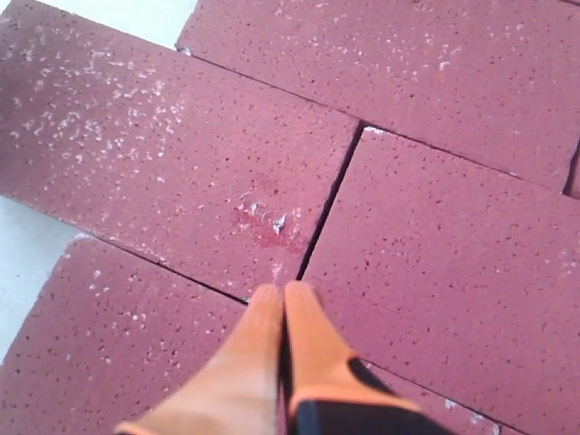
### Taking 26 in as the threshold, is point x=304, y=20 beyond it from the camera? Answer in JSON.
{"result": false}

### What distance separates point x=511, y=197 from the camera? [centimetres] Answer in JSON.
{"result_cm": 24.2}

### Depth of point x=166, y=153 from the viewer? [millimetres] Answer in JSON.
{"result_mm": 261}

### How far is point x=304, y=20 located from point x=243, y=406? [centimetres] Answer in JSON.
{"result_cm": 26.0}

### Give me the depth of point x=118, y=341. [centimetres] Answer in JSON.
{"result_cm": 23.4}

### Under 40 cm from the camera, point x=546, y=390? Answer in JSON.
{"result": true}

